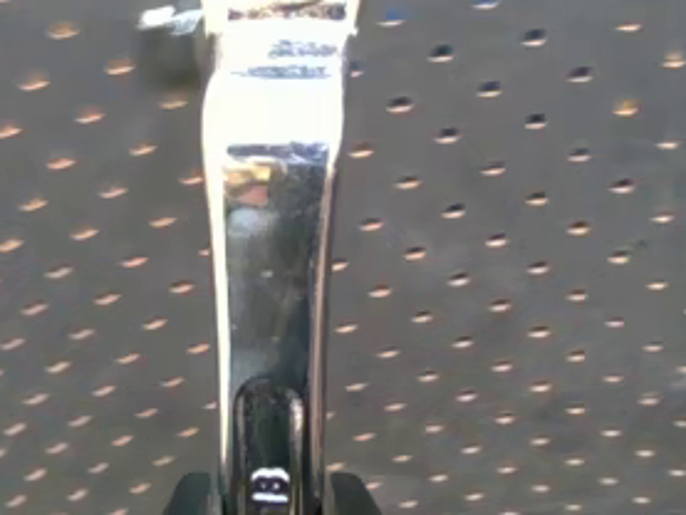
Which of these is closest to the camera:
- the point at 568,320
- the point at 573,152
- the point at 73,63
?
the point at 73,63

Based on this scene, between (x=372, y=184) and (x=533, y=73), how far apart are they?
57 millimetres

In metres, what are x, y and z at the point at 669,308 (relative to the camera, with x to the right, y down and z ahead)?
(0.109, 0.017, 0.286)

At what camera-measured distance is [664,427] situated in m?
0.316

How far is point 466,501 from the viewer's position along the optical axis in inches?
13.09

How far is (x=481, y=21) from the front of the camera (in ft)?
0.740

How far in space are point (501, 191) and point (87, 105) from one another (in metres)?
0.129

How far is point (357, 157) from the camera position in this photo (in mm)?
246

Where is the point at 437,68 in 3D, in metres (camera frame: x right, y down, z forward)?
(0.026, -0.054, 0.232)

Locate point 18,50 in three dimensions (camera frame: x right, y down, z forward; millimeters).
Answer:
(-93, -59, 219)

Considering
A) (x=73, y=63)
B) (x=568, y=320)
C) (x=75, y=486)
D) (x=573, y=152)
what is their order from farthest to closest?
(x=75, y=486)
(x=568, y=320)
(x=573, y=152)
(x=73, y=63)

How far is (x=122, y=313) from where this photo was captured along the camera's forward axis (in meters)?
0.271

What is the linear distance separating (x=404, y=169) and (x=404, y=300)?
0.050 metres

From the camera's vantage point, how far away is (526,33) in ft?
0.757

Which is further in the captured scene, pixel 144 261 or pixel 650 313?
pixel 650 313

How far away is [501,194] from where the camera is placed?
257mm

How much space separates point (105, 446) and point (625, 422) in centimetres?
19.6

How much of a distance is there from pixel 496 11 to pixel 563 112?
3.9 centimetres

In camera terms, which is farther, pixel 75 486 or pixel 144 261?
pixel 75 486

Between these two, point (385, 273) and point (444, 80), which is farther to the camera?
point (385, 273)

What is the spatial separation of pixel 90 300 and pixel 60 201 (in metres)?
0.039

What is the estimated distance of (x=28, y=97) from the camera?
227mm

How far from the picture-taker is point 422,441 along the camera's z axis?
31.3 cm
